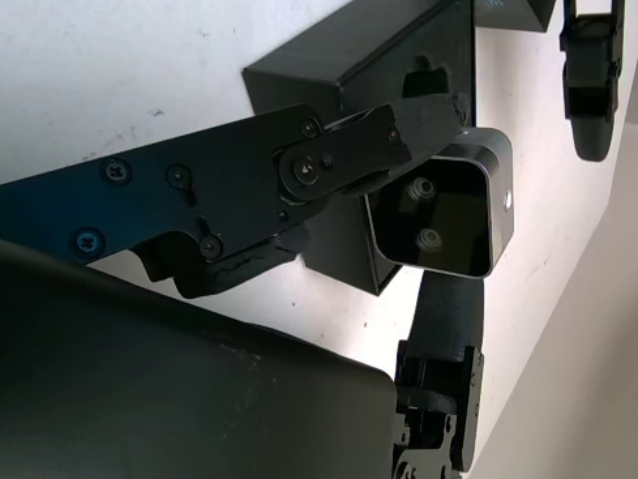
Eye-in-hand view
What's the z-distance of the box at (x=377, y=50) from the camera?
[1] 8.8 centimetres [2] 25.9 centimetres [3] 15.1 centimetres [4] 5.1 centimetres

[3] 15.1 centimetres

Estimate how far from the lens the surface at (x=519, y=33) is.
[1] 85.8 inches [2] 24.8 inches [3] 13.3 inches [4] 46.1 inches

[3] 13.3 inches

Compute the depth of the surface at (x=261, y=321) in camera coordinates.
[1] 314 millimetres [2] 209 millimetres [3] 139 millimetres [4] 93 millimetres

[2] 209 millimetres

